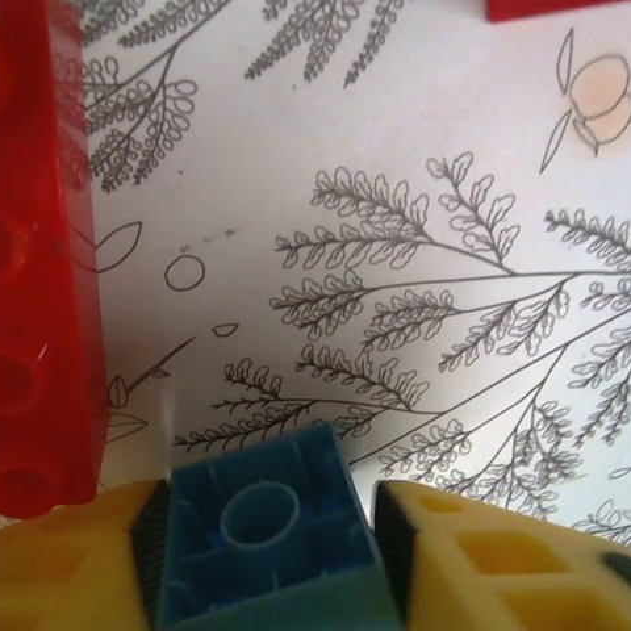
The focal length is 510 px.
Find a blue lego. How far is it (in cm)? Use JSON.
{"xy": [272, 548], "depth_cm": 7.4}
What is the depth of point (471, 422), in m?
0.102
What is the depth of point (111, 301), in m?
0.080
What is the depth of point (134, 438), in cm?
9.2
